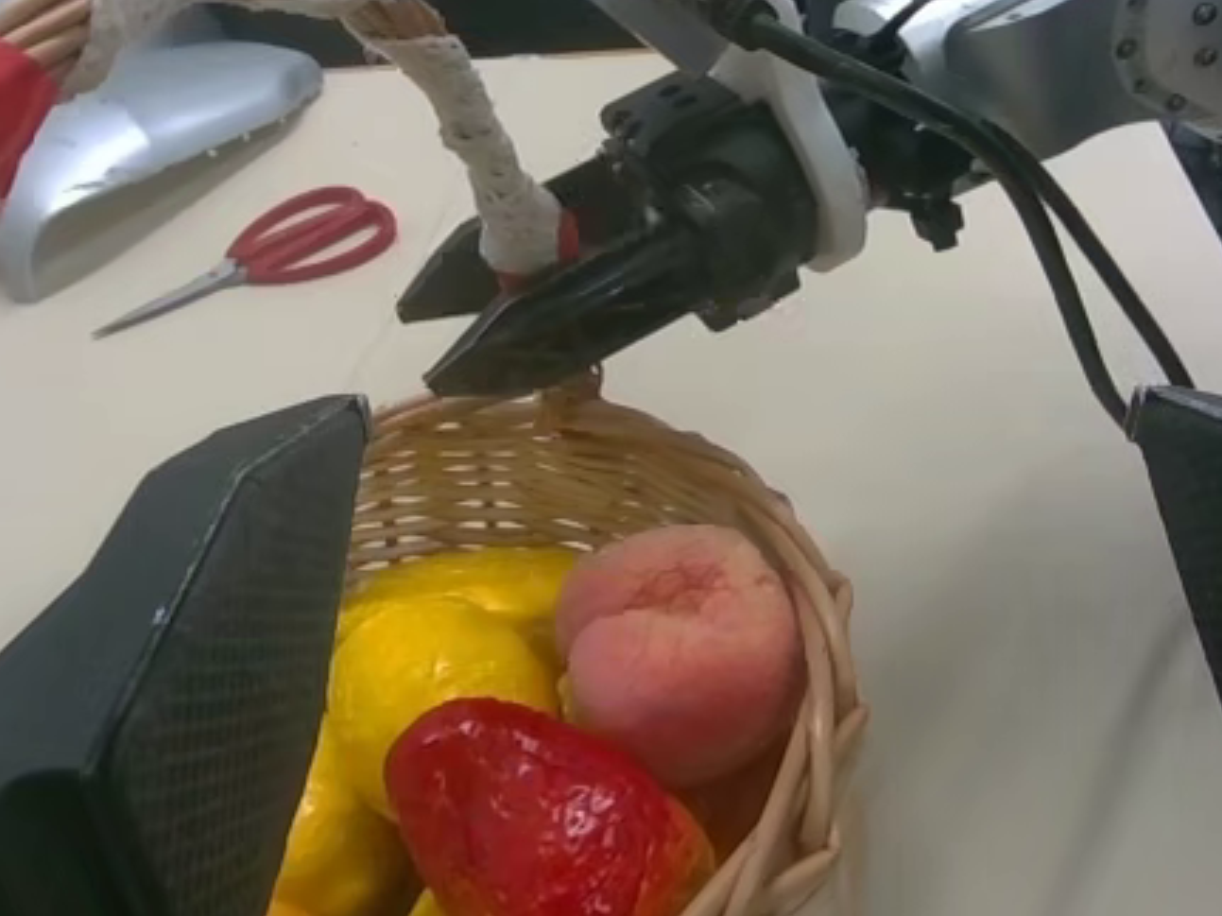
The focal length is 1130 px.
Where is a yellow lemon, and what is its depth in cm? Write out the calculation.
Location: (412, 656)
Endpoints: (339, 737), (515, 630)
Size in pixels = sqrt((515 - 339)^2 + (737 - 630)^2) = 206 px
Actual size ≈ 5.0 cm
Distance from the camera = focal length * actual size / size in pixels = 1130 * 5.0 / 206 = 27.4 cm
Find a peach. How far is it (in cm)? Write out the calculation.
Location: (676, 633)
Endpoints: (653, 530), (708, 780)
Size in pixels = sqrt((708 - 653)^2 + (780 - 530)^2) = 256 px
Actual size ≈ 5.9 cm
Distance from the camera = focal length * actual size / size in pixels = 1130 * 5.9 / 256 = 26.0 cm
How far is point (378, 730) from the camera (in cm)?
26.9
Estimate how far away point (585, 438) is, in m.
0.30
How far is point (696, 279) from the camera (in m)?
0.26
